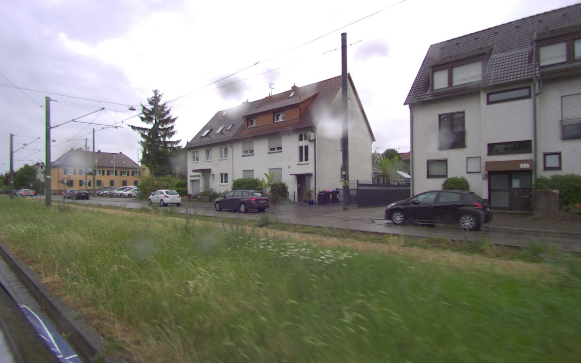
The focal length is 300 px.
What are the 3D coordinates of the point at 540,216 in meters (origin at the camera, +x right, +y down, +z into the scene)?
(11.28, 1.56, 13.36)

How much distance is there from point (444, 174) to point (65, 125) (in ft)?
80.1

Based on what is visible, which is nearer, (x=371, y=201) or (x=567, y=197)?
(x=567, y=197)

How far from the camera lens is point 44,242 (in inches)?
253

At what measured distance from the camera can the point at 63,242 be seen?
6417 mm

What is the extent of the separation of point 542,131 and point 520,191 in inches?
125

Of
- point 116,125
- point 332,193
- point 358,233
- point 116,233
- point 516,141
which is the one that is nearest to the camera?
point 116,233

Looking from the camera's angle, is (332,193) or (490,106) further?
(332,193)

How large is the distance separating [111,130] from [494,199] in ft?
81.3

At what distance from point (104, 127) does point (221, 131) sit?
16.1 metres

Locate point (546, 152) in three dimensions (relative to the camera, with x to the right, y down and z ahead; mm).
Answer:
(13354, -1405, 15506)

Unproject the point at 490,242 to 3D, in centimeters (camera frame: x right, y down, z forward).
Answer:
(474, 140, 701)

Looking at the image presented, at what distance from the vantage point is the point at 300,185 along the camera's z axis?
26.5 meters

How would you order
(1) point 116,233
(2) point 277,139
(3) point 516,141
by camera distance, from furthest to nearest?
(2) point 277,139, (3) point 516,141, (1) point 116,233

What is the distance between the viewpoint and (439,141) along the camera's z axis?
1888cm

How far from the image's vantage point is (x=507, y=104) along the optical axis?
16.2m

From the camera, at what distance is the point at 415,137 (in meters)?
19.8

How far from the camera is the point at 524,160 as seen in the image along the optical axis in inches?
599

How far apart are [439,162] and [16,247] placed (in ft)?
66.6

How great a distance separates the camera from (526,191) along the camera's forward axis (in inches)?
617

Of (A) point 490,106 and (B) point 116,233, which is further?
(A) point 490,106

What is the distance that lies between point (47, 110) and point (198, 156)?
18.7 m

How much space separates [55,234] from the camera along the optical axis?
7.20m
